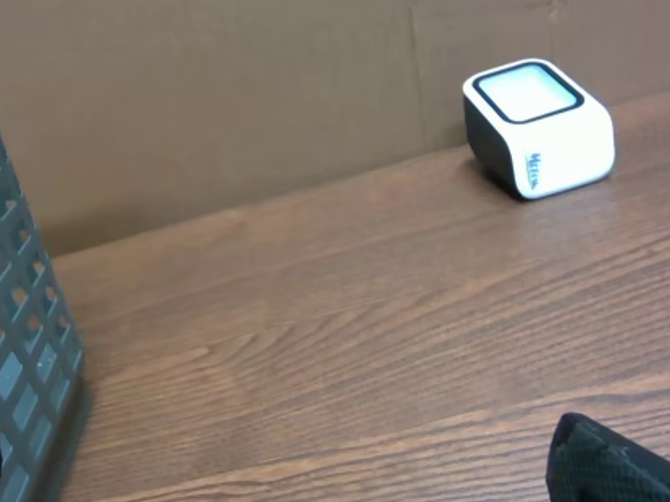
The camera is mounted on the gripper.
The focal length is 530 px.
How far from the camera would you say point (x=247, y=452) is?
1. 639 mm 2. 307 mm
2
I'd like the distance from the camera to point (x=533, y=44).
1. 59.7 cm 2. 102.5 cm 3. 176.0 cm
1
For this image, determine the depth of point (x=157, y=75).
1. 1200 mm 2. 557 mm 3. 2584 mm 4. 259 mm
2
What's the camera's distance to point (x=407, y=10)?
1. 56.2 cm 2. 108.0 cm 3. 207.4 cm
1
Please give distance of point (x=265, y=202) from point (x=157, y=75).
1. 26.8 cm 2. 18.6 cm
2
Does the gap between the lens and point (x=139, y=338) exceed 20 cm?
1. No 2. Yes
2
